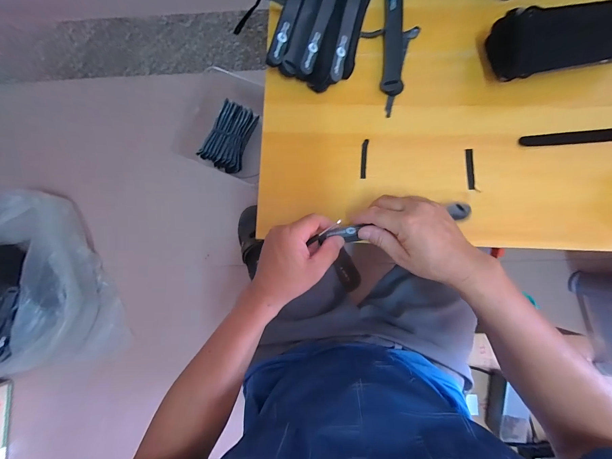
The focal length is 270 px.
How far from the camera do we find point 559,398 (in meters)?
0.266

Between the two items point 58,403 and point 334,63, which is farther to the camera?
point 58,403

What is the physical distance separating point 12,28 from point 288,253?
60.12 inches

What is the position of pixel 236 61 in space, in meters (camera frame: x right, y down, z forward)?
(-0.257, -0.616, 0.988)

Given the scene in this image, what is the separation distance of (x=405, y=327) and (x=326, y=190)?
0.270m

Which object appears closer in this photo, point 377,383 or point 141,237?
point 377,383

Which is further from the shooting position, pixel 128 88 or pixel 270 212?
pixel 128 88

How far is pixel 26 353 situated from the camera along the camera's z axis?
74.8 cm

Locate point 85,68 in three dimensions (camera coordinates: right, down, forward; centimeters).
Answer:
(-82.9, -60.4, 101.2)

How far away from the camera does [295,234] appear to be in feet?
1.031

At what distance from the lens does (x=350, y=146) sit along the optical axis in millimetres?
410

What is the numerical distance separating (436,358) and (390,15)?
55.1 cm

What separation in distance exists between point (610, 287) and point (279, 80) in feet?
3.300

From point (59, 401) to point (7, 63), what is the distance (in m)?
1.272

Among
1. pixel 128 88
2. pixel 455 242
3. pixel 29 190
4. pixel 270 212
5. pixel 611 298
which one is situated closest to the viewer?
pixel 455 242

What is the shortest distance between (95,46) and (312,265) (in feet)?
4.245

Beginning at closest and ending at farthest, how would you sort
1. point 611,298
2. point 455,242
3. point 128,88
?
point 455,242 → point 611,298 → point 128,88

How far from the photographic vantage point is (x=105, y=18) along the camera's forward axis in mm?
1052

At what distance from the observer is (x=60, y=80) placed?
1006 mm

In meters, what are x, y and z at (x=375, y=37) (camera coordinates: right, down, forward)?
(0.107, -0.298, 0.417)

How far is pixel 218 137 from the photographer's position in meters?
0.861

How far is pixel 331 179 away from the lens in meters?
0.403

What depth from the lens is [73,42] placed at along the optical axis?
1028 mm
